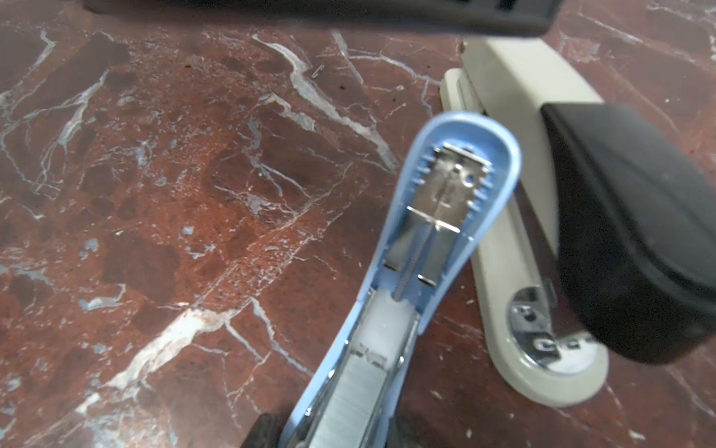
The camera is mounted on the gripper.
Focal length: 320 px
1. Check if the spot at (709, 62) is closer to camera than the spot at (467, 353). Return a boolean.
False
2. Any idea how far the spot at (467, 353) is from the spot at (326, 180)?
8.7 centimetres.
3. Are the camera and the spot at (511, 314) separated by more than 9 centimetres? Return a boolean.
True
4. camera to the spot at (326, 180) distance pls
14.8 centimetres.
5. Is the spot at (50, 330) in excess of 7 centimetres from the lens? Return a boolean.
True
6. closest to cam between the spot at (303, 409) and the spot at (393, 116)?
The spot at (303, 409).
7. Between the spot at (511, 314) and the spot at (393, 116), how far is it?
10.7 centimetres.
